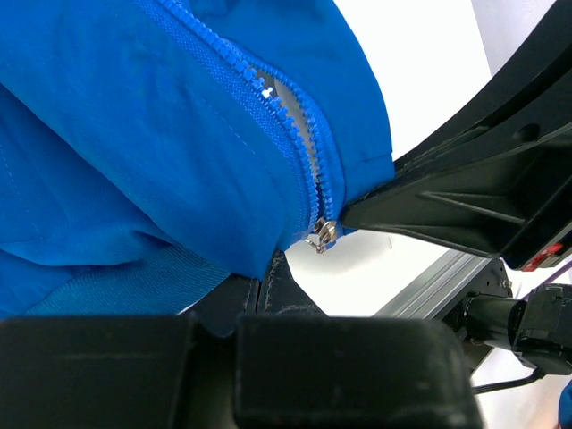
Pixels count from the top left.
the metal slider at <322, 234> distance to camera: 16.2 cm
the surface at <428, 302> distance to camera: 42.6 cm
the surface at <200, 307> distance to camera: 8.5 cm
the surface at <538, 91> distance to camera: 13.8 cm
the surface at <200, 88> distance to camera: 13.2 cm
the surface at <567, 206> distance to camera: 14.2 cm
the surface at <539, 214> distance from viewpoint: 14.9 cm
